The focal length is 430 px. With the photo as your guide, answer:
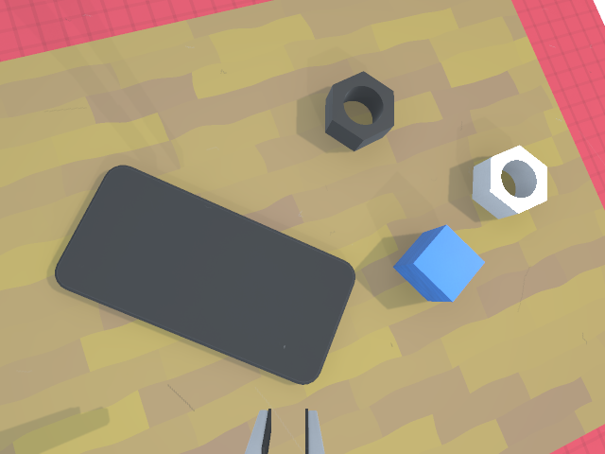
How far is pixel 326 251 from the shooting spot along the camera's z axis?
0.26 meters

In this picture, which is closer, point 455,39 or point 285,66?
point 285,66

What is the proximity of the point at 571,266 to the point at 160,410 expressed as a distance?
0.894 feet

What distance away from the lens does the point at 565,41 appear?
0.32m

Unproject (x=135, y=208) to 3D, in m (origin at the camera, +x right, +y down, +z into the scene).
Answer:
(-0.093, -0.010, 0.237)

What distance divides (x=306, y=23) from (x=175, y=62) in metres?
0.09

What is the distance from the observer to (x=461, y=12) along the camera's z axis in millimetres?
303

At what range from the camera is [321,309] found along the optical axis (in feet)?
0.80

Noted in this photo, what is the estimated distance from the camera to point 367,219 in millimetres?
267

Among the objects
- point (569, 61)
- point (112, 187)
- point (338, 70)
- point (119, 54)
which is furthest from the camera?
point (569, 61)

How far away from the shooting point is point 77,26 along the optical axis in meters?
0.26

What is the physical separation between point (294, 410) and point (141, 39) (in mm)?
240

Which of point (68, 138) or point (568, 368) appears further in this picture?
point (568, 368)

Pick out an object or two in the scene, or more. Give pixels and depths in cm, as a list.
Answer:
- nut (367, 96): 27.0 cm
- phone (207, 274): 23.8 cm
- cube (439, 265): 23.7 cm

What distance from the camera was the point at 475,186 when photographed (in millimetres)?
280

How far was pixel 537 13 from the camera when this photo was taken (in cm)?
31.5

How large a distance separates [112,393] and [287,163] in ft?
0.53

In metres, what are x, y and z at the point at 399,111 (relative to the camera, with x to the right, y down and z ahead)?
(0.064, -0.077, 0.283)
